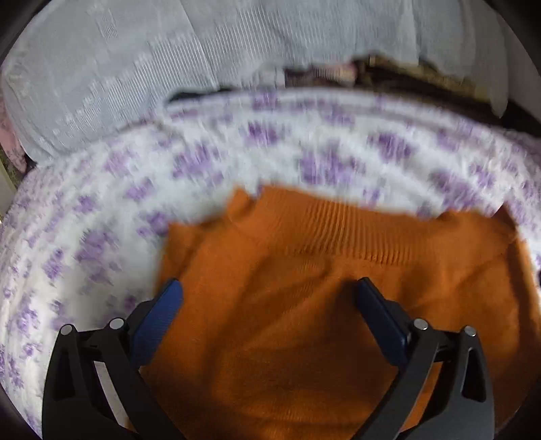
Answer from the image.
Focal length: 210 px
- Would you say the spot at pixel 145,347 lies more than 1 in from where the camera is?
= Yes
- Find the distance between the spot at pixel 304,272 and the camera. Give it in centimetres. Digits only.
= 11.7
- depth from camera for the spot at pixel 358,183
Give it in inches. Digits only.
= 7.4
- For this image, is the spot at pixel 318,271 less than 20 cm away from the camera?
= Yes
